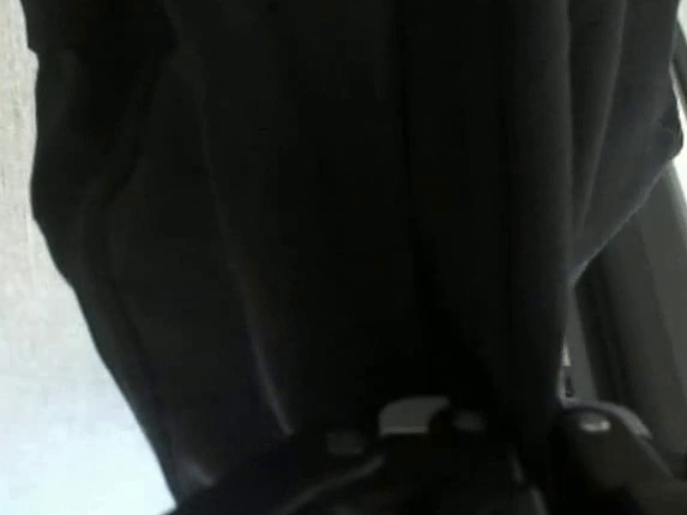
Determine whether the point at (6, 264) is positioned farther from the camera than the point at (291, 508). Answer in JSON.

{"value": true}

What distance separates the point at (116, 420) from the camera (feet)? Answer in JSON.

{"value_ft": 10}

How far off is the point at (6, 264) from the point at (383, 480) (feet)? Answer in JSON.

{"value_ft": 8}

